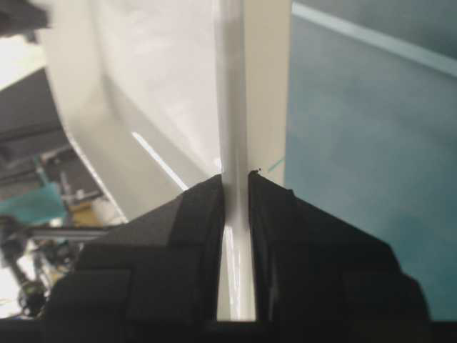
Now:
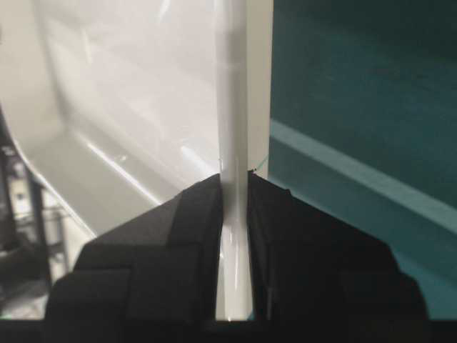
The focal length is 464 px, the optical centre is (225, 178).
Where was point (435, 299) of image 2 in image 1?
out of view
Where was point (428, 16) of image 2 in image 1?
out of view
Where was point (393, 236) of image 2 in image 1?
out of view
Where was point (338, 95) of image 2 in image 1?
out of view
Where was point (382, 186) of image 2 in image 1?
out of view
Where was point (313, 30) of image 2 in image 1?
out of view
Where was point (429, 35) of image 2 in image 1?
out of view
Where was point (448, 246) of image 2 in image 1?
out of view
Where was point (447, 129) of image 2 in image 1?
out of view
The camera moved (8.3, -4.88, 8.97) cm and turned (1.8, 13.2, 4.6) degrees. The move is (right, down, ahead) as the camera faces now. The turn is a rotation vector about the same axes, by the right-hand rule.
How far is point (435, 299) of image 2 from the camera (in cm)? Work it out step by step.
Match in image 1: out of view, so can't triangulate
Depth ~ 24.9 cm
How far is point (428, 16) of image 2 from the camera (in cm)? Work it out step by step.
Match in image 1: out of view, so can't triangulate
Depth ~ 20.8 cm
